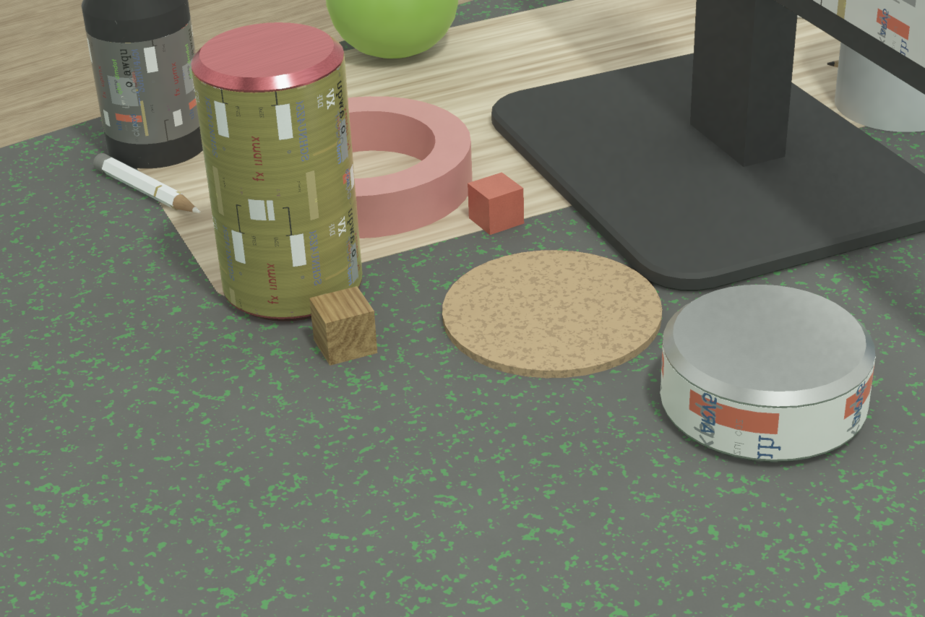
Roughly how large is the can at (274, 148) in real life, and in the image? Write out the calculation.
Physical size ≈ 13.3 cm
Opposite edges: (264, 23), (289, 320)
Size in the image = √((289 - 264)² + (320 - 23)²) = 298 px
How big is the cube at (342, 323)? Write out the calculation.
Physical size ≈ 3.1 cm
Opposite edges: (335, 292), (352, 359)
Size in the image = √((352 - 335)² + (359 - 292)²) = 69 px
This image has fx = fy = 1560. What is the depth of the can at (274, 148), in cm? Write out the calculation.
Depth = focal length × physical size / size in the image = 1560 × 13.3 / 298 = 69.6 cm
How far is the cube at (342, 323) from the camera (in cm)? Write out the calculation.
Depth = focal length × physical size / size in the image = 1560 × 3.1 / 69 = 70.1 cm
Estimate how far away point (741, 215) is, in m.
0.762
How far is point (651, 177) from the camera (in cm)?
79.8
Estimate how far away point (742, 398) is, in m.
0.602
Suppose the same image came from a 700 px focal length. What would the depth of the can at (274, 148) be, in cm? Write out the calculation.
Depth = focal length × physical size / size in the image = 700 × 13.3 / 298 = 31.2 cm
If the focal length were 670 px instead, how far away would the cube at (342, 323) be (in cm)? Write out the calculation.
Depth = focal length × physical size / size in the image = 670 × 3.1 / 69 = 30.1 cm
